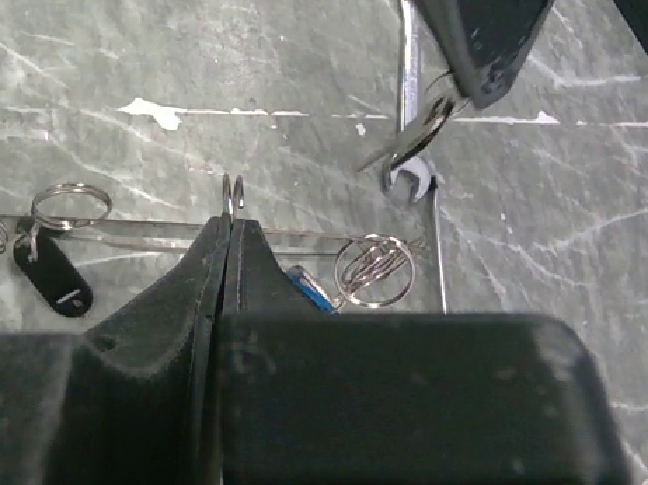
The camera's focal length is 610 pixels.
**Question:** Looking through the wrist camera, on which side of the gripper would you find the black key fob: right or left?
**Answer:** left

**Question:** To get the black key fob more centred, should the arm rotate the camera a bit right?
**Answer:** no

